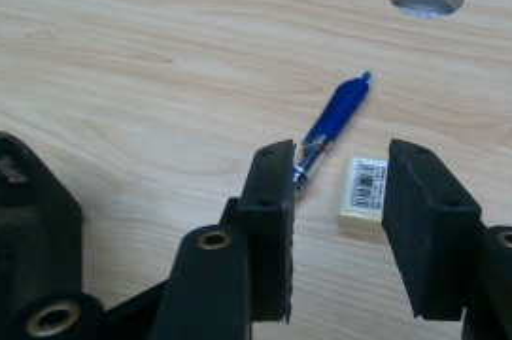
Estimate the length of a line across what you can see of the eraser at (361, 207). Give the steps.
True size ≈ 3.4 cm
Endpoints: (360, 233), (365, 159)
Apparent size = √((365 − 360)² + (233 − 159)²) = 74 px
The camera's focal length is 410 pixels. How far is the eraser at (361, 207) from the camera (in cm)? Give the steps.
Distance = focal length × true size ÷ apparent size = 410 × 3.4 ÷ 74 = 18.8 cm
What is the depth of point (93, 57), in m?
0.264
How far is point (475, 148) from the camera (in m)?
0.207
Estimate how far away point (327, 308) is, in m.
0.169
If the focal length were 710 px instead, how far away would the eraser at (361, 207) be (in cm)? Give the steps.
Distance = focal length × true size ÷ apparent size = 710 × 3.4 ÷ 74 = 32.6 cm
